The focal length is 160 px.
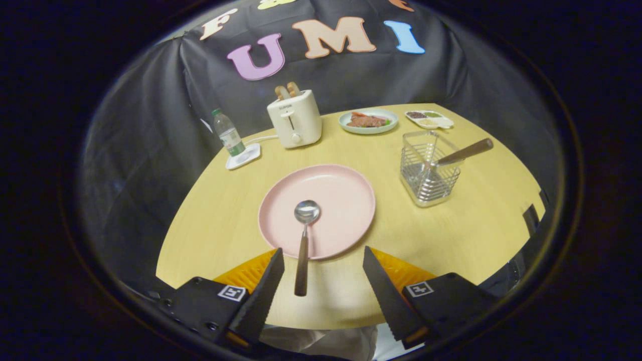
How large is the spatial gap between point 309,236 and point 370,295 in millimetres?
142

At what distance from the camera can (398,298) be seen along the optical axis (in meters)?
0.063

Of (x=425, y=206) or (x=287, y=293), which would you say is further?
(x=425, y=206)

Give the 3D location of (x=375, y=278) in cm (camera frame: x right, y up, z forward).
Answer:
(3.9, -8.1, 10.5)

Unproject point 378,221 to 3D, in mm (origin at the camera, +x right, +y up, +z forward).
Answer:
(87, -64, 252)

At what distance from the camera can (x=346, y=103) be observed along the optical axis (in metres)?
0.725

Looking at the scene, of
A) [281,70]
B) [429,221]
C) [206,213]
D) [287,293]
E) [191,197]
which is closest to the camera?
[287,293]

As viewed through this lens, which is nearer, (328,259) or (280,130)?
(328,259)

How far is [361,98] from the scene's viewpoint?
0.704m

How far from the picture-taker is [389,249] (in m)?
0.209

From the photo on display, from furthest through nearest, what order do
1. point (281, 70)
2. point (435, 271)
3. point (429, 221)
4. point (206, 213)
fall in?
point (281, 70), point (206, 213), point (429, 221), point (435, 271)

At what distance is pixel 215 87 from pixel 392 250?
1.082 metres

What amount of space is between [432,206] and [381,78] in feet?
2.502

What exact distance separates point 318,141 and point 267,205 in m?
0.314

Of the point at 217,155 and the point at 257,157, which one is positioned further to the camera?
the point at 217,155

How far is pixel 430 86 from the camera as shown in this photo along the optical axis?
0.588m

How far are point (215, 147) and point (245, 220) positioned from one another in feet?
2.658

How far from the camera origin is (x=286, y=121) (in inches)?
16.45

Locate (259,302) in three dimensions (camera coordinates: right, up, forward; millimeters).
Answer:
(-38, -77, 66)

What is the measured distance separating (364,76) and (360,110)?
269 mm

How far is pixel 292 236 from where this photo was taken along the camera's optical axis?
10.07 inches

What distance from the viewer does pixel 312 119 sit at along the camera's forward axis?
0.441 meters

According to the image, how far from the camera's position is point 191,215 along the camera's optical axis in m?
0.368
